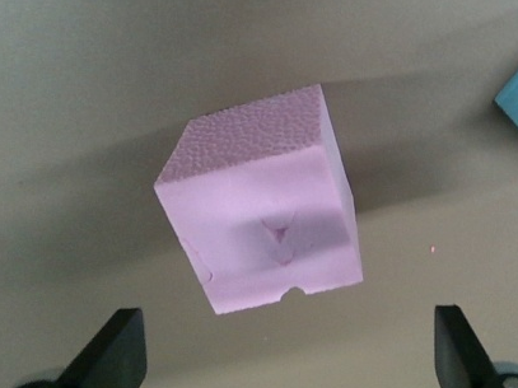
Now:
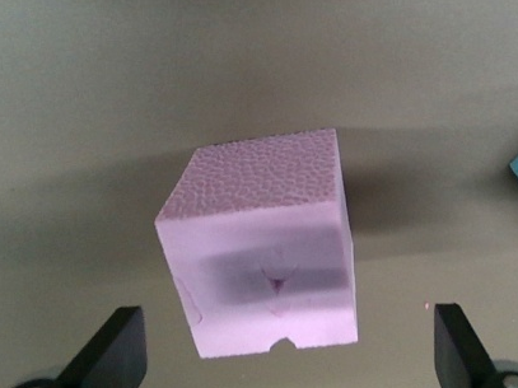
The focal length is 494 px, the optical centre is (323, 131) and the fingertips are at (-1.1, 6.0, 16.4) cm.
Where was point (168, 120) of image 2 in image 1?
[160, 97]
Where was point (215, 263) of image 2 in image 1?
[217, 220]
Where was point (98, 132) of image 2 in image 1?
[94, 117]
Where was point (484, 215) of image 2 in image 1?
[477, 153]
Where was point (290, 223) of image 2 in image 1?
[282, 171]
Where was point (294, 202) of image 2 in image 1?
[283, 151]
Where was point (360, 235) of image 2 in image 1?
[359, 187]
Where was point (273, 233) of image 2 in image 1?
[267, 183]
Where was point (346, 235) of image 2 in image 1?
[340, 178]
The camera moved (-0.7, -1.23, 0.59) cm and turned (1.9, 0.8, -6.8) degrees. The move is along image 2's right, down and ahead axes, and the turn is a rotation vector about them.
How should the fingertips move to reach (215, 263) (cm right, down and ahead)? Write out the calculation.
In image 1: (217, 220)
Lens distortion: small
With the camera's turn undone = (217, 220) rotated by (-1.9, -0.8, 6.8) degrees = (198, 224)
Disparity in y = 224 - 263 = -39 px
Pixels from centre = 224 - 131 = 93 px
Depth = (focal length * move down - pixels from centre * move ahead) / disparity = (494 * (-1.23) - 93 * 0.59) / (-39) = (-607.62 - 54.87) / (-39) = -662.49 / (-39) = 17.0 cm
Right of the camera = (x - centre x) * depth / focal length = (215 - 323) * 17.0 / 494 = -3.7 cm
Down from the camera = (y - centre y) * depth / focal length = (263 - 131) * 17.0 / 494 = 4.5 cm
Offset = (right, down, depth) - fingertips = (-3.7, 4.5, 17.0) - (-1.1, 6.0, 16.4) = (-2.6, -1.5, 0.6) cm
Is that point where the fingertips would close? maybe
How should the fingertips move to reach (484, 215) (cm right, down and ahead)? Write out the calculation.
In image 1: (477, 153)
Lens distortion: small
With the camera's turn undone = (477, 153) rotated by (-1.9, -0.8, 6.8) degrees = (465, 187)
Disparity in y = 187 - 215 = -28 px
Pixels from centre = 187 - 131 = 56 px
Depth = (focal length * move down - pixels from centre * move ahead) / disparity = (494 * (-1.23) - 56 * 0.59) / (-28) = (-607.62 - 33.04) / (-28) = -640.66 / (-28) = 22.9 cm
Right of the camera = (x - centre x) * depth / focal length = (484 - 323) * 22.9 / 494 = 7.5 cm
Down from the camera = (y - centre y) * depth / focal length = (215 - 131) * 22.9 / 494 = 3.9 cm
Offset = (right, down, depth) - fingertips = (7.5, 3.9, 22.9) - (-1.1, 6.0, 16.4) = (8.6, -2.1, 6.5) cm
Is that point where the fingertips would close? no
